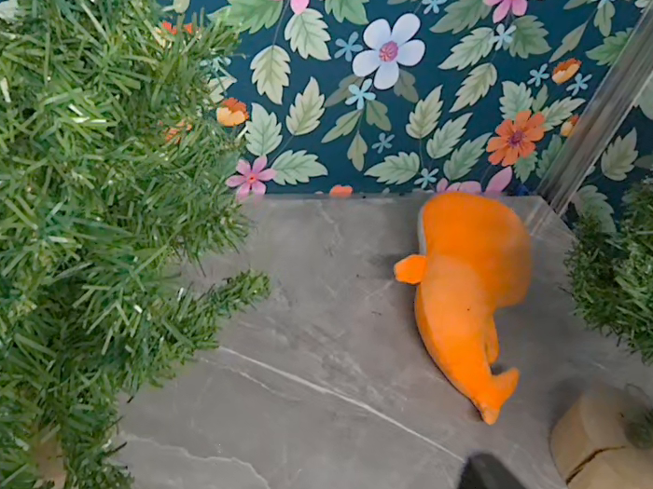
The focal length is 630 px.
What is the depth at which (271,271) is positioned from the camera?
2.170 feet

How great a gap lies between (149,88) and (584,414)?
490mm

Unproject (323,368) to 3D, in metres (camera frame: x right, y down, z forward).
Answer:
(-0.008, 0.102, 0.605)

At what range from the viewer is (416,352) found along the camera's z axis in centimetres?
66.0

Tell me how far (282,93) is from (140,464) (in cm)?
37.7

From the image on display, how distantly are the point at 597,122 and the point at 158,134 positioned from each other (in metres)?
0.757

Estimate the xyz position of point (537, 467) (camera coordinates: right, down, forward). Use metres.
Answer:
(0.178, 0.175, 0.618)

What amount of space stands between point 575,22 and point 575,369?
0.376 metres

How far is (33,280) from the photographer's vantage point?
0.803 ft

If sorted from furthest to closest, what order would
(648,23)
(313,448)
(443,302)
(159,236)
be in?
1. (648,23)
2. (443,302)
3. (313,448)
4. (159,236)

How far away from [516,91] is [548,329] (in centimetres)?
27.5

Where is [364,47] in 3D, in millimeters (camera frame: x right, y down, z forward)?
(39, -205, 681)

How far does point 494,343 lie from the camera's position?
2.238 ft

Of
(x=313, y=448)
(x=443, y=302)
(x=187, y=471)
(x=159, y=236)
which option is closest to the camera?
(x=159, y=236)

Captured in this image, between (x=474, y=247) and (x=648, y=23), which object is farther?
(x=648, y=23)

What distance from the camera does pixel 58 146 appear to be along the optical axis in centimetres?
22.6

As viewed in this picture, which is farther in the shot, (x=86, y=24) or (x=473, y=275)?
(x=473, y=275)

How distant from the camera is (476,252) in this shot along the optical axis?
0.670 meters

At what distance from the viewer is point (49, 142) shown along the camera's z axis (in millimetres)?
228

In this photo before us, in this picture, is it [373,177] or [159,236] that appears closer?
[159,236]

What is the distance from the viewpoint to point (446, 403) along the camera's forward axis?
24.80 inches

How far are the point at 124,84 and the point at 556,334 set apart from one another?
0.611m

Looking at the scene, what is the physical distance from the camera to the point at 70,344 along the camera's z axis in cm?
30.6
